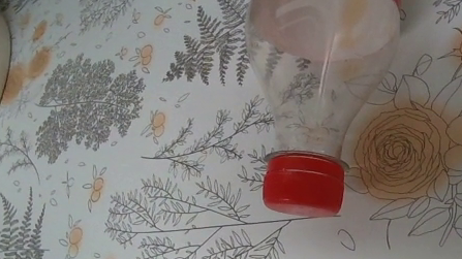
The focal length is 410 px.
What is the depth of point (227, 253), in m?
0.201
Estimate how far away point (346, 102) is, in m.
0.159
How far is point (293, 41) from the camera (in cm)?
15.7
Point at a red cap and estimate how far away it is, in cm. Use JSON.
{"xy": [302, 185], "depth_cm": 14.1}
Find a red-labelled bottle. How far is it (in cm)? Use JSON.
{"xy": [322, 22], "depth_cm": 15.0}
